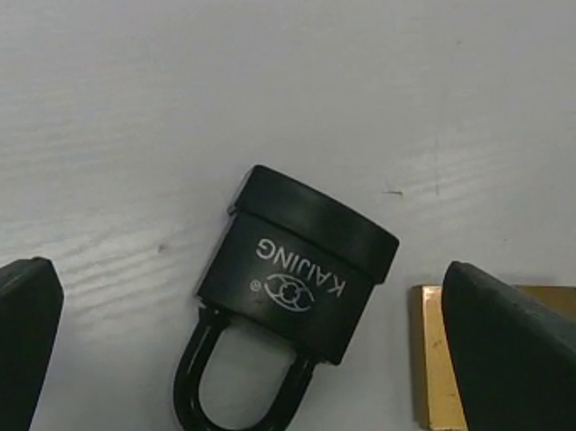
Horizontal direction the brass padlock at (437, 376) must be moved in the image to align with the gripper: left.
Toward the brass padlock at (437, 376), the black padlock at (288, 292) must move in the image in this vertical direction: down.
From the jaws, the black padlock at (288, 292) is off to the right as seen in the photo.
